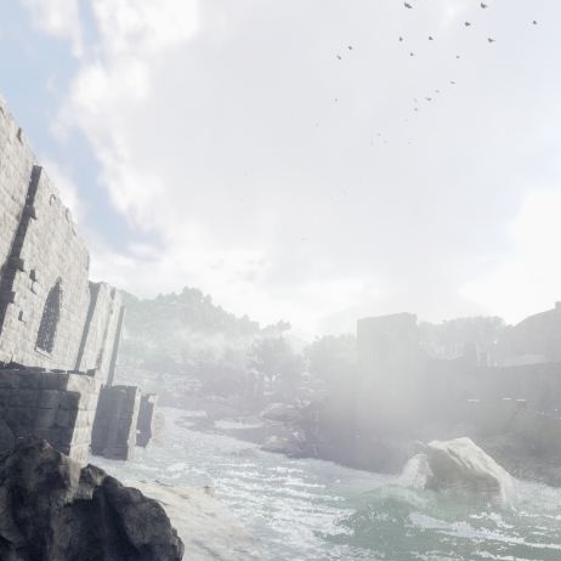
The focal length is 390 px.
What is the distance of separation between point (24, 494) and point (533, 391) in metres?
40.6

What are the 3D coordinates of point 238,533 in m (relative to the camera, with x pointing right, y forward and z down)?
(-1.10, 10.41, 7.00)

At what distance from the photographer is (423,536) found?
48.9 feet

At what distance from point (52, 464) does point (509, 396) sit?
41565 millimetres

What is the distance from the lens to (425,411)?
116ft

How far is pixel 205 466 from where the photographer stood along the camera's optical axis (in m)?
23.9

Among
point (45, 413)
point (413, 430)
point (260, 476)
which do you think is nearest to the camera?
point (45, 413)

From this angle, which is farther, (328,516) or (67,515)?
(328,516)

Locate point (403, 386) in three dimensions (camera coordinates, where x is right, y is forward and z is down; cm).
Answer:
(1152, 3449, 993)

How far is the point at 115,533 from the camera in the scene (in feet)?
23.7

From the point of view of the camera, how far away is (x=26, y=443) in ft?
24.5

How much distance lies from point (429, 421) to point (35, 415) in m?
30.8

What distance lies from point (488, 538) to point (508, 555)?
1.52 metres

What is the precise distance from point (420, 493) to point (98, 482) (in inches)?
597

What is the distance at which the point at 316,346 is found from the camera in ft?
233

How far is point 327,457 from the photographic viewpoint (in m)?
30.7

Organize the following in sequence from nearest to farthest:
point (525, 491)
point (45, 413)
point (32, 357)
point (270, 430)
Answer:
point (45, 413) → point (32, 357) → point (525, 491) → point (270, 430)

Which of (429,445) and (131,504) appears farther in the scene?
(429,445)

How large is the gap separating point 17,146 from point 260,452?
2714cm

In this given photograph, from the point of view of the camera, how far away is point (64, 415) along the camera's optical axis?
11.5 m

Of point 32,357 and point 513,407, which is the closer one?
point 32,357

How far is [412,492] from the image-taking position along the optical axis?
16948 mm

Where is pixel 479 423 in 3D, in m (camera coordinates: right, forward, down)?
(16.19, 29.60, 11.65)
